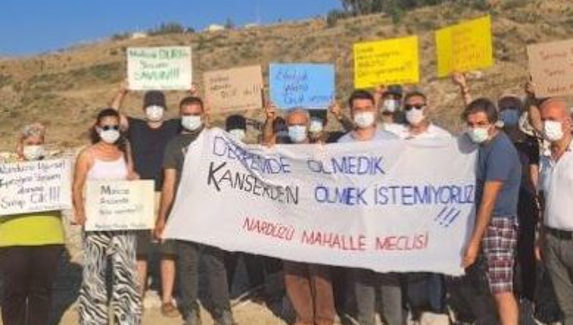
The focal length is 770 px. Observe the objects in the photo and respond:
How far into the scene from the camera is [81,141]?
71.3 feet

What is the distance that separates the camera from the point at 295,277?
6913 millimetres

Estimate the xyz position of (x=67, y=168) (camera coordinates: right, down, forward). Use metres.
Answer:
(-1.88, 0.05, 6.56)

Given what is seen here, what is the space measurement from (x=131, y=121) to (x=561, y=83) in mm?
3975

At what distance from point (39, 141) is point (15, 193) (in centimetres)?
56

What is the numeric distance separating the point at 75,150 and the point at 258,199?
1204 centimetres

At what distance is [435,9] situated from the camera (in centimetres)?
4508

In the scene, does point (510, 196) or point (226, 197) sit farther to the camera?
point (226, 197)

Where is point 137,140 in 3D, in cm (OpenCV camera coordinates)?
(-141, -21, 728)

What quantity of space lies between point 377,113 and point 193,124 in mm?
1757

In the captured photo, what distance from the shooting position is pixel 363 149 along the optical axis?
659 cm

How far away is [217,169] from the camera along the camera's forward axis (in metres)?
7.12

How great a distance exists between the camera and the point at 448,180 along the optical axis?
6.16 meters

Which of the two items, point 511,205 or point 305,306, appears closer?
point 511,205

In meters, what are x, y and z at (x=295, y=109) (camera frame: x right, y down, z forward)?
(0.08, -0.51, 7.49)

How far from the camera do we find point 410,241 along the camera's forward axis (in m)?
6.27

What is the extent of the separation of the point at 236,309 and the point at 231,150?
5.35 feet

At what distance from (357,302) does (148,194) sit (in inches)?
81.4

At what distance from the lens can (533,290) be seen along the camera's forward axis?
6608 mm

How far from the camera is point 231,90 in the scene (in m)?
8.44
